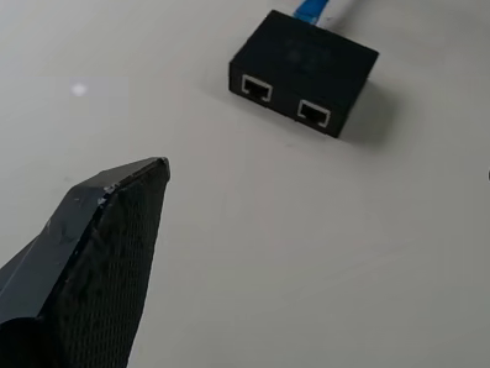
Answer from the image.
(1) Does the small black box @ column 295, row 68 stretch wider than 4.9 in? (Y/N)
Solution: N
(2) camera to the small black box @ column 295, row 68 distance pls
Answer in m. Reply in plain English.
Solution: Measured from the camera, the small black box @ column 295, row 68 is 0.204 m away.
